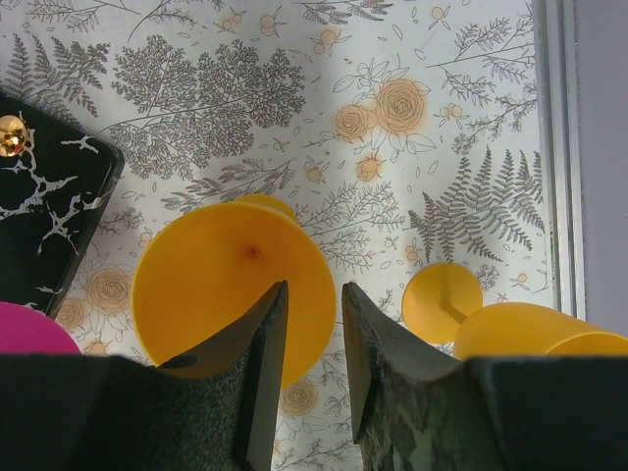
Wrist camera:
How long would a straight line from the spot at pixel (330, 113) to the spot at pixel (186, 111) be in cm? -> 11.2 cm
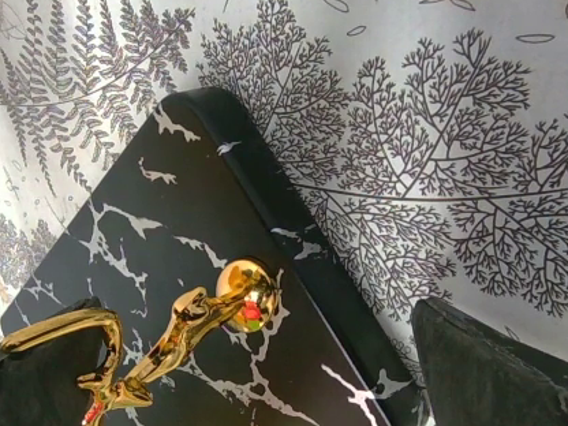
How long would a straight line from the spot at pixel (262, 6) to the spot at pixel (497, 14) be in cm? -> 6.9 cm
